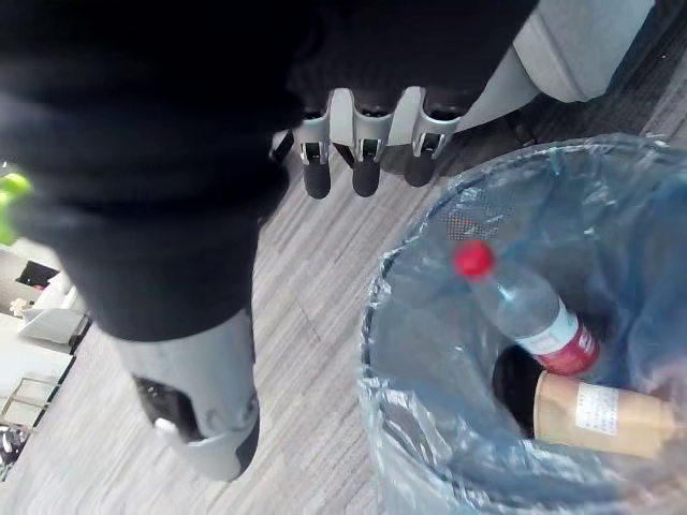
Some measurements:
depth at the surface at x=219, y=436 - 8.8 centimetres.
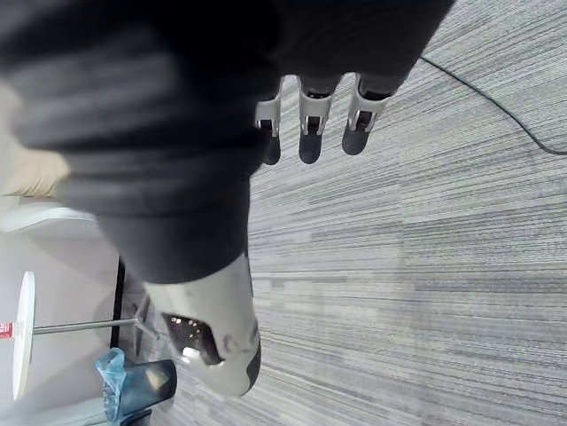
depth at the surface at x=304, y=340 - 78.7 centimetres.
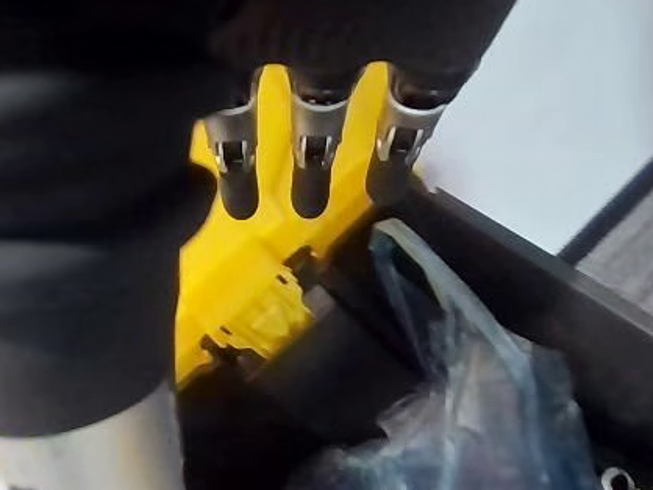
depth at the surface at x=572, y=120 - 60.7 centimetres.
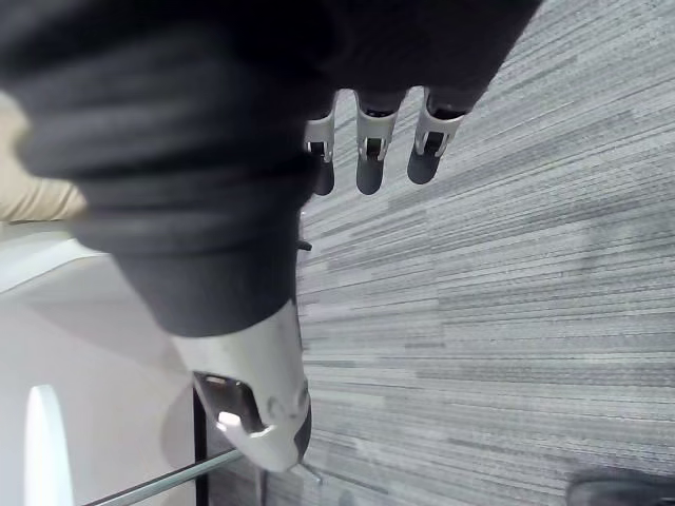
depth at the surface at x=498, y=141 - 59.1 centimetres.
